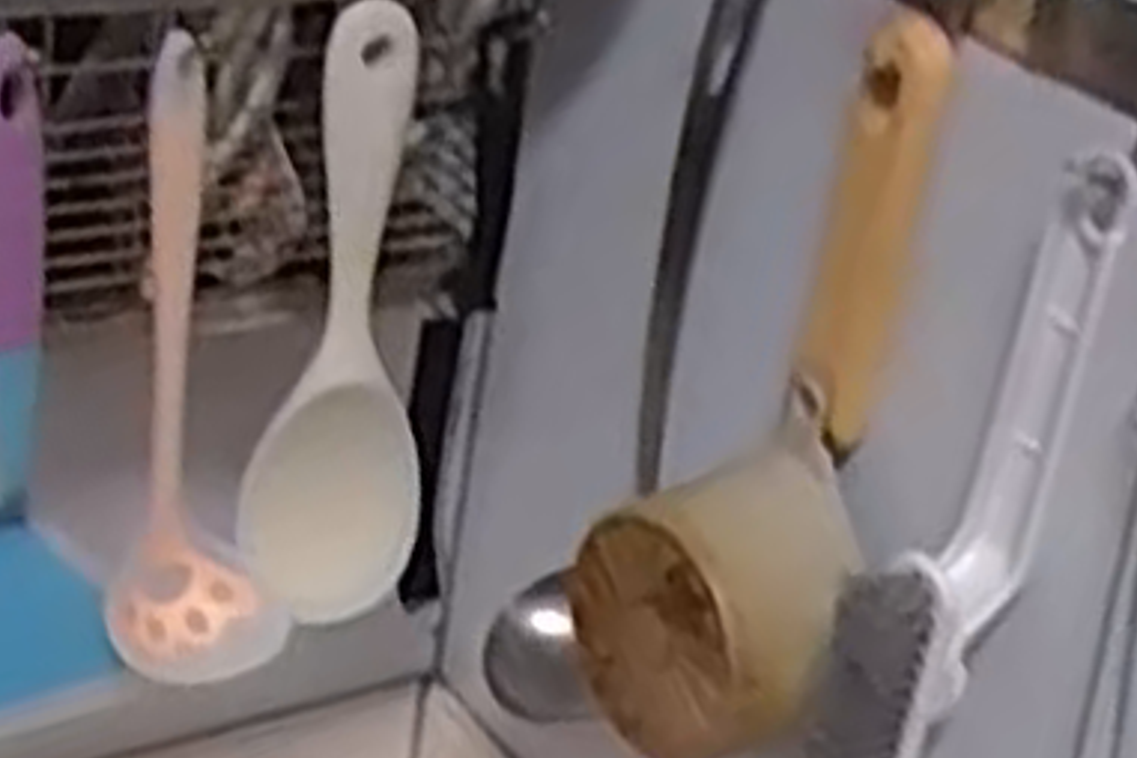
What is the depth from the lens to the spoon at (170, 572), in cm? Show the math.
Edges: (166, 37), (257, 668)
Actual size parallel to the image plane: about 20.5 cm
Size in the image = sqrt((257 - 166)^2 + (668 - 37)^2) = 638 px
Focal length: about 2120 px
Depth = focal length * actual size / size in the image = 2120 * 20.5 / 638 = 68.1 cm
